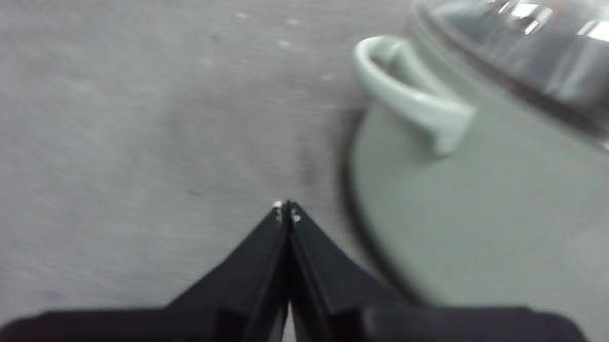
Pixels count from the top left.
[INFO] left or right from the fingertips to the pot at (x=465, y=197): right
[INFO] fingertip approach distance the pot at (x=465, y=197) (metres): 0.073
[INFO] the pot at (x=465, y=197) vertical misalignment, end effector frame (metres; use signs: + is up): -0.034
